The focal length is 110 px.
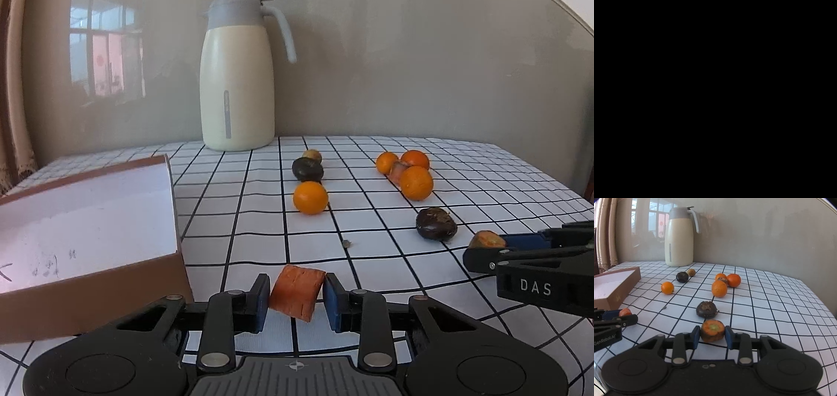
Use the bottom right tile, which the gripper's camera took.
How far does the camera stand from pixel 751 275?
0.432 m

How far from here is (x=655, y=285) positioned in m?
0.314

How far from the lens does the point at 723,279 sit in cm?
30.5

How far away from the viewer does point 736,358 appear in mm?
144

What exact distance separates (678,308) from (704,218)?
0.455m

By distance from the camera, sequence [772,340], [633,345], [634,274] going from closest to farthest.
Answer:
[772,340], [633,345], [634,274]

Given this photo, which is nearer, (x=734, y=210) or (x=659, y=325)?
(x=659, y=325)

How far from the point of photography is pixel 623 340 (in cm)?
14.3

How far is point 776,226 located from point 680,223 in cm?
42.8

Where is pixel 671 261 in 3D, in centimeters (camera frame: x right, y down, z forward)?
(-17.9, -17.3, 44.7)

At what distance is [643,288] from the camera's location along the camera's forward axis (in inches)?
11.59

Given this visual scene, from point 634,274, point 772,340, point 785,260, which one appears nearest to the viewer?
point 772,340

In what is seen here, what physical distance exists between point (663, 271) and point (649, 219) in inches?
15.75

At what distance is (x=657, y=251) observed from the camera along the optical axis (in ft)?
1.819

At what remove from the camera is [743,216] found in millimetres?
395

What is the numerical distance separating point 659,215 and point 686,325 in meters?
0.623

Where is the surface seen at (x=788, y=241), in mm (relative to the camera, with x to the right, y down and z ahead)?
(366, -293, 406)

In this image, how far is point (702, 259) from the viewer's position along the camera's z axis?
544mm

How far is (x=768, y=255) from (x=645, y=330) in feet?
1.845

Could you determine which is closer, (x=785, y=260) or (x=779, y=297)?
(x=779, y=297)

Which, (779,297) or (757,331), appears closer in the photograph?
(757,331)

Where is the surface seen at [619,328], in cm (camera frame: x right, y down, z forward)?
(-11.4, 3.3, 9.9)

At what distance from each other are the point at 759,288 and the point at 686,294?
8.66 inches
